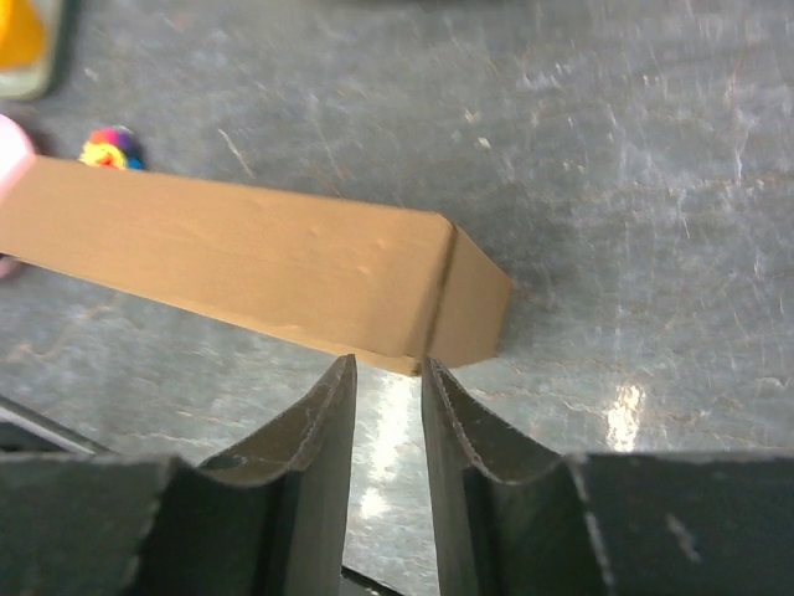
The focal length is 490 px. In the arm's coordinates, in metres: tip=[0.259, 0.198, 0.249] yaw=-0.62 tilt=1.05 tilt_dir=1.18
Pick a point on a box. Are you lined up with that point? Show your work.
Box: at (381, 284)
Going straight down, the gripper lands at: (502, 367)
Gap right in the picture ≈ -0.015 m
Gap up in the picture ≈ 0.032 m
Picture right, in the arm's axes = (cos(yaw), sin(yaw)) = (cos(-0.62), sin(-0.62)) = (0.814, -0.581)
Picture up, in the arm's axes = (-sin(yaw), cos(yaw)) = (0.581, 0.814)
Move = gap right × picture right + gap up × picture up = -0.015 × (0.814, -0.581) + 0.032 × (0.581, 0.814) = (0.006, 0.035) m
Target = tip + move = (0.259, 0.198) + (0.006, 0.035) = (0.265, 0.233) m
Distance to move = √(0.006² + 0.035²) = 0.036 m
Lined up (within 0.02 m)? 0.036 ≥ 0.02, so no
